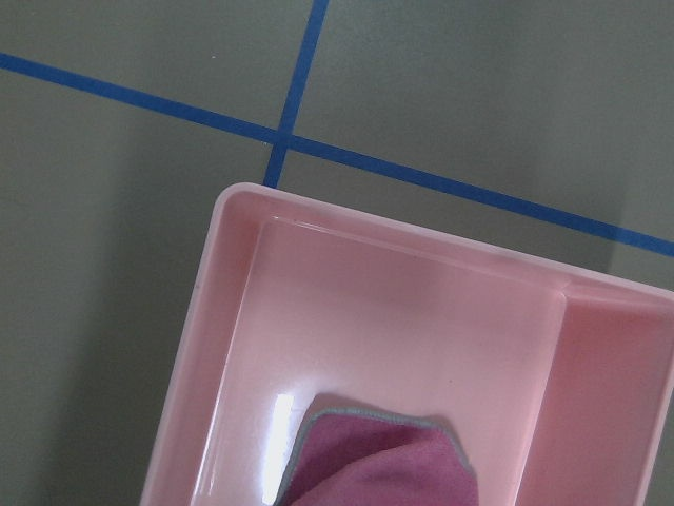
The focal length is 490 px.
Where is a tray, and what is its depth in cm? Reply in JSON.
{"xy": [242, 317], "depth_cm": 33.0}
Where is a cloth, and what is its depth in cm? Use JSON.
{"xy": [379, 464], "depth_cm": 31.7}
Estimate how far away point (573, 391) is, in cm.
31.2
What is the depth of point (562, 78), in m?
0.337
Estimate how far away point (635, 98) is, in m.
0.339
